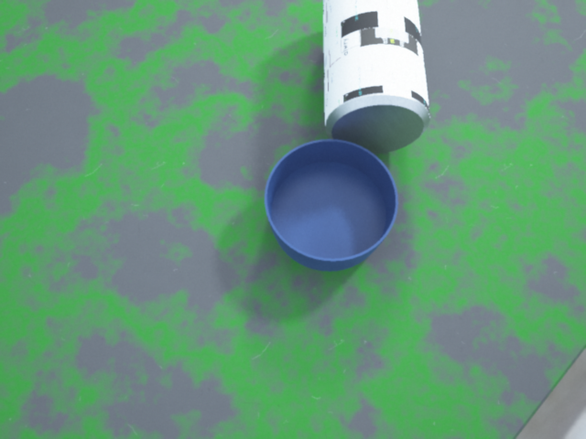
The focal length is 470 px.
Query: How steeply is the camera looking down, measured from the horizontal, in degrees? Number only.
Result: 68
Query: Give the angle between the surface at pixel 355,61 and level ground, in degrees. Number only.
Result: 29
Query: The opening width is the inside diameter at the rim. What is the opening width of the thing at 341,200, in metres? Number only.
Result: 0.078
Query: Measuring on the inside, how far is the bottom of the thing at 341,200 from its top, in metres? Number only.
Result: 0.024
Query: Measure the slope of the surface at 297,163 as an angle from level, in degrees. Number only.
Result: 85
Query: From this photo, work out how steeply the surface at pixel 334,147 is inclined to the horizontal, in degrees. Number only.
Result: 87
